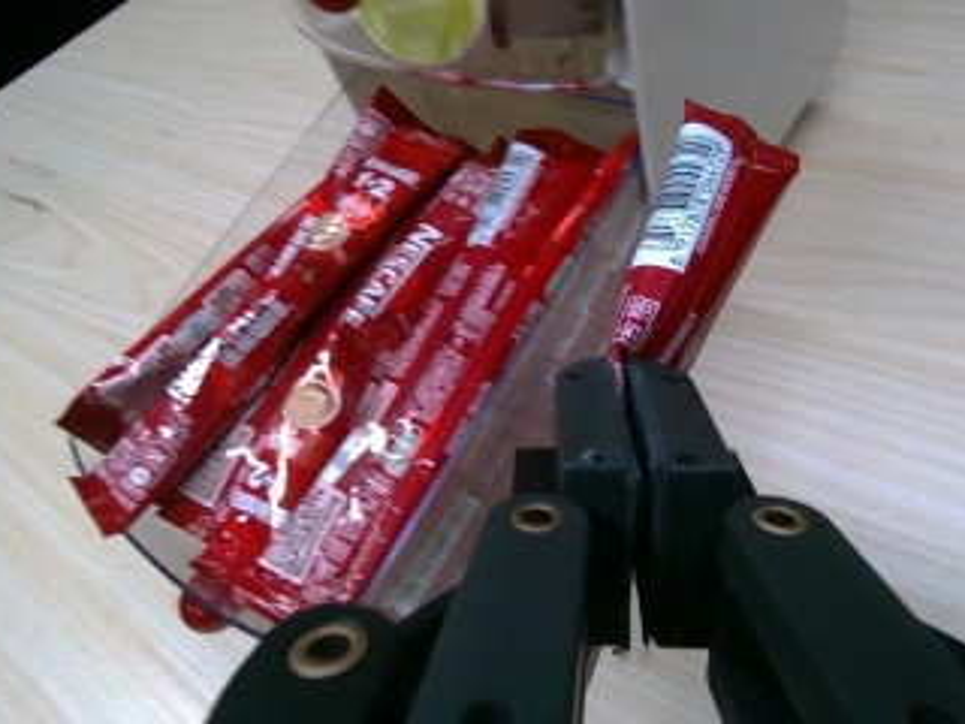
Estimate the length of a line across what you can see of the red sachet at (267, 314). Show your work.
Physical size ≈ 14.8 cm
Endpoints: (95, 517), (422, 133)
Size in the image = √((422 - 95)² + (517 - 133)²) = 504 px
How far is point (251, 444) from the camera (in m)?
0.184
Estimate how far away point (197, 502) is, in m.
0.180
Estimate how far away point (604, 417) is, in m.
0.086
